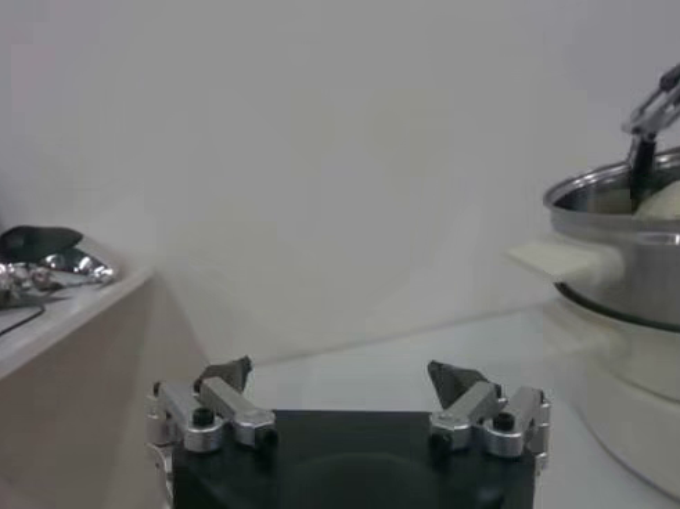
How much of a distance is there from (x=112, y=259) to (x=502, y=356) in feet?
1.959

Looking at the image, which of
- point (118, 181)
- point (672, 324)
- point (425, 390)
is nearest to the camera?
point (672, 324)

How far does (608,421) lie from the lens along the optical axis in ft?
1.242

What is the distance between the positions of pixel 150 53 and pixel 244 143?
183mm

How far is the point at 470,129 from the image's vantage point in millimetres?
656

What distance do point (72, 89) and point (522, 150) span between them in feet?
2.183

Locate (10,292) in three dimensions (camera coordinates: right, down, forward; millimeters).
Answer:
(-491, 57, 653)

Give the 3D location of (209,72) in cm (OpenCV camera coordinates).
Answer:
(-18.8, -26.1, 64.7)

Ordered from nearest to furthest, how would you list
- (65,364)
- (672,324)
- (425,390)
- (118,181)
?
1. (672,324)
2. (425,390)
3. (118,181)
4. (65,364)

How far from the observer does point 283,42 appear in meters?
0.635

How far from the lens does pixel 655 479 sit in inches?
13.75

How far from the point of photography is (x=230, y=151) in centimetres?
67.3

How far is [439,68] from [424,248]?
10.12 inches

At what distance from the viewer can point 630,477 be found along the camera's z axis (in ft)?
1.256

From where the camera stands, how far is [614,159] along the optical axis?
659 millimetres

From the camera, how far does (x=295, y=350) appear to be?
0.749m

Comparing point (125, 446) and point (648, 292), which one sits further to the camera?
point (125, 446)

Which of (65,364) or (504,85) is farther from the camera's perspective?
(65,364)

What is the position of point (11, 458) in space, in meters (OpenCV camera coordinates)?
(-0.630, 0.391, 0.840)

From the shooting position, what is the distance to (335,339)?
0.741m

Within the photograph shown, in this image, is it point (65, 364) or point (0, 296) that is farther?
point (65, 364)

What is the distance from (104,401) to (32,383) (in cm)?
13.6

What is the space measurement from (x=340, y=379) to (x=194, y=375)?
280 mm
